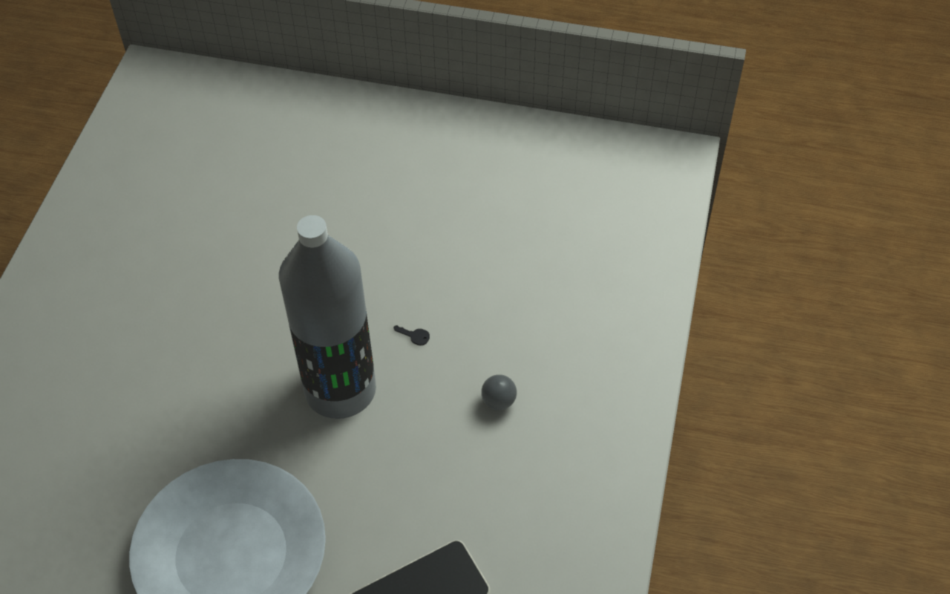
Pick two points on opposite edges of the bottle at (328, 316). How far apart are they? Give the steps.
Physical size: about 8.6 cm
Edges: (288, 325), (365, 308)
Apparent size = sqrt((365 - 288)^2 + (325 - 308)^2) = 79 px
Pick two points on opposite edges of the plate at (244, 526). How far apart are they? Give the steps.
Physical size: about 20.9 cm
Edges: (136, 526), (323, 526)
Apparent size = 323 - 136 = 187 px
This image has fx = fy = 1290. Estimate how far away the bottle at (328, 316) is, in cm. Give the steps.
Depth = focal length * physical size / apparent size = 1290 * 8.6 / 79 = 140.4 cm
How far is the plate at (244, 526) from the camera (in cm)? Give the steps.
Depth = focal length * physical size / apparent size = 1290 * 20.9 / 187 = 144.2 cm
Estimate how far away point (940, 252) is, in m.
2.480
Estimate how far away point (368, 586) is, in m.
1.411
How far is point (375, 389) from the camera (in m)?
1.564
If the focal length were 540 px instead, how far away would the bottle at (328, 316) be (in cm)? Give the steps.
Depth = focal length * physical size / apparent size = 540 * 8.6 / 79 = 58.8 cm
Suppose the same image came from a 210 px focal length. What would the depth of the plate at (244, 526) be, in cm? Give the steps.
Depth = focal length * physical size / apparent size = 210 * 20.9 / 187 = 23.5 cm
